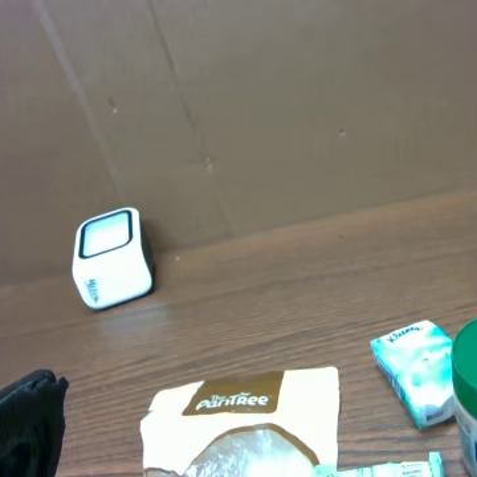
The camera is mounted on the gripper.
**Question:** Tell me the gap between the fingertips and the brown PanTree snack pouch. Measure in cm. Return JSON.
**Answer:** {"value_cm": 21.5}

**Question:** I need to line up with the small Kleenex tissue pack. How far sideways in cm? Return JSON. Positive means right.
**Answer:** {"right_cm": 8.9}

